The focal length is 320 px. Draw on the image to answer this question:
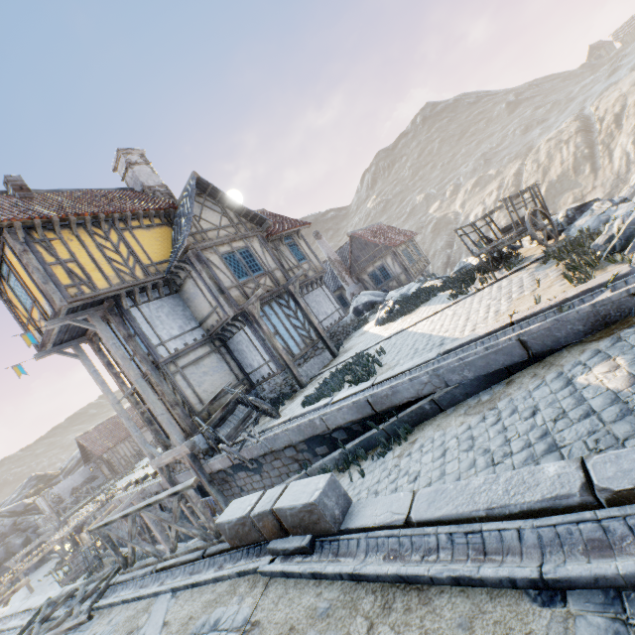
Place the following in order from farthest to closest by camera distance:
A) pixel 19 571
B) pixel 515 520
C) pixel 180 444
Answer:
1. pixel 19 571
2. pixel 180 444
3. pixel 515 520

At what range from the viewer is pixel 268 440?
9.01 m

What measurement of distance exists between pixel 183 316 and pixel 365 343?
7.79 m

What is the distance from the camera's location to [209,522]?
15.3 feet

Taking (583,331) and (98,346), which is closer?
(583,331)

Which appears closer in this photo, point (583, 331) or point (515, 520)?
point (515, 520)

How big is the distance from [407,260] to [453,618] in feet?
83.0

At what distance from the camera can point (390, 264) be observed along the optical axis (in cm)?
2533

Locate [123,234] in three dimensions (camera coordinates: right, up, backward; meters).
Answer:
(-7.77, 3.32, -12.72)

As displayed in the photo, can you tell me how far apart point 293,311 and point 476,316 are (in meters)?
8.87

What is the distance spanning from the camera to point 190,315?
45.3ft

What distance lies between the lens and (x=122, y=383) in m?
13.4

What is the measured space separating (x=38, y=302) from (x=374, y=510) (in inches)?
499

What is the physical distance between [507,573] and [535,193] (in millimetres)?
9935

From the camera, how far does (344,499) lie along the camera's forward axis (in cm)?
349

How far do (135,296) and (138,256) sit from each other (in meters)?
1.68

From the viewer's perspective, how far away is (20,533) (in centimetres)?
3638

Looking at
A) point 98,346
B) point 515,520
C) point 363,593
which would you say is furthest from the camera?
point 98,346

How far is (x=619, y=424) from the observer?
3064mm

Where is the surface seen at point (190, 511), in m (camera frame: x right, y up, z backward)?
(-5.16, -7.91, -12.95)

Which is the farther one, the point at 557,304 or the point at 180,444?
the point at 180,444

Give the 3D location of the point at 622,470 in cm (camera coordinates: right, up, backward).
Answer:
(197, -99, -205)

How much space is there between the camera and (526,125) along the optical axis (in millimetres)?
66188
